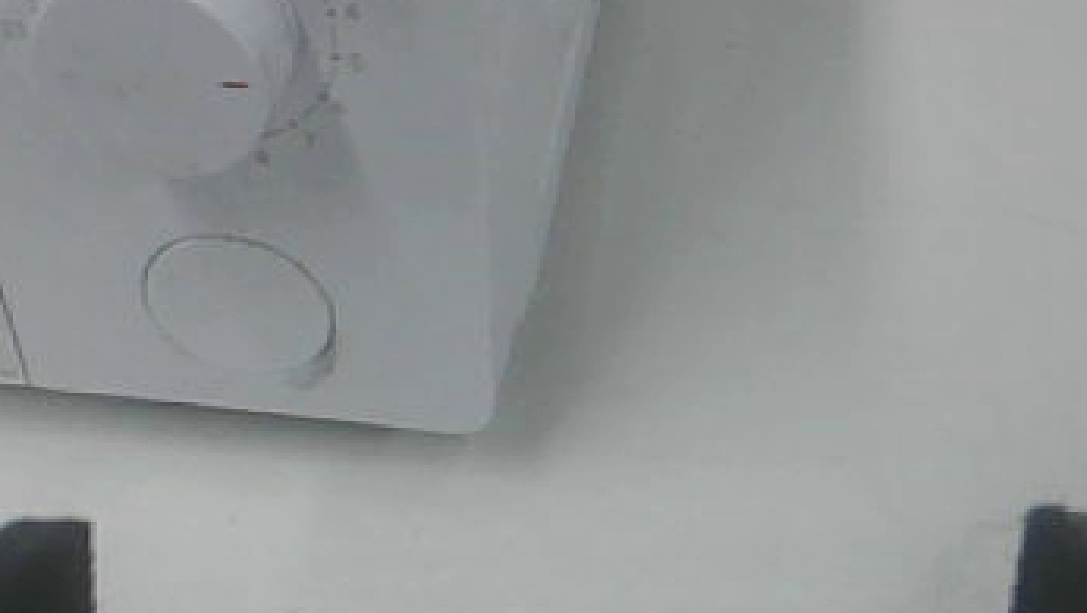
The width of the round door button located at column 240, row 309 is 3.5 cm.
